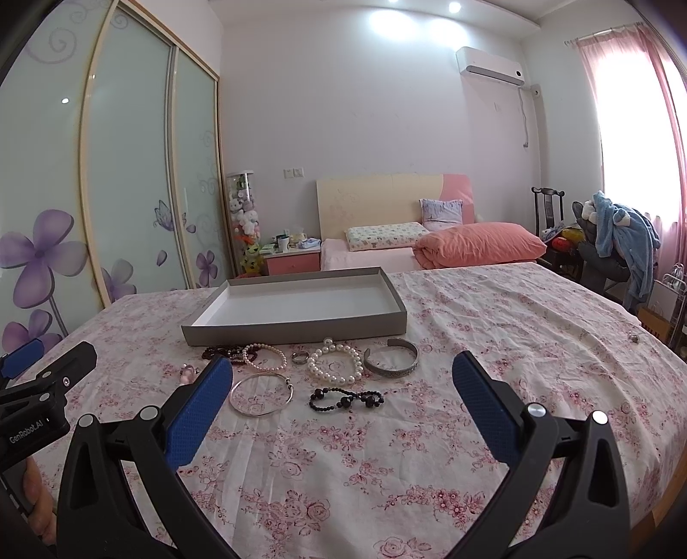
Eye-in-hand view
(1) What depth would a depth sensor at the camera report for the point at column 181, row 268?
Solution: 1.53 m.
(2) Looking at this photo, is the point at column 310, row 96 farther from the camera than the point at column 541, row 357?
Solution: Yes.
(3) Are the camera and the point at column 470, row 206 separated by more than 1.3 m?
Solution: Yes.
